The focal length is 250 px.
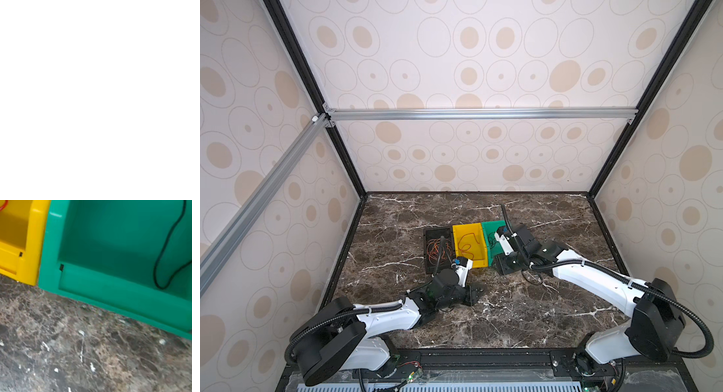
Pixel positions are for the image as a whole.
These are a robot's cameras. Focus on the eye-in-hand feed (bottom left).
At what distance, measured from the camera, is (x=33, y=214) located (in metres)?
0.14

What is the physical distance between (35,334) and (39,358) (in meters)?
0.02

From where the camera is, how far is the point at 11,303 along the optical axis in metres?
0.21

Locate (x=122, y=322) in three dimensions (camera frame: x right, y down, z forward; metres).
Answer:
(0.018, 0.020, 0.221)

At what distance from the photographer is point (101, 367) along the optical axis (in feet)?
0.72

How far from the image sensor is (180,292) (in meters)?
0.22

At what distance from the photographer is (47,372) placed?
216mm

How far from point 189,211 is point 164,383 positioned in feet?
0.41

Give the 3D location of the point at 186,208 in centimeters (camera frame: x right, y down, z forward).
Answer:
(6.6, -6.5, 22.1)

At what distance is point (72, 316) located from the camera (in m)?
0.22

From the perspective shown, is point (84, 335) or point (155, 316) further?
point (84, 335)

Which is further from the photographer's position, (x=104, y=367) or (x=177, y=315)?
(x=104, y=367)

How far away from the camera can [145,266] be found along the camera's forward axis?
219mm

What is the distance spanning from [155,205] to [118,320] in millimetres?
91

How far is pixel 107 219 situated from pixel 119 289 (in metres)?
0.07

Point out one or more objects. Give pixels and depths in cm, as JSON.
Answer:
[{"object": "green bin", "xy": [125, 301], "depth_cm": 18.2}]

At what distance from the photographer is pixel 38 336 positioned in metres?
0.21
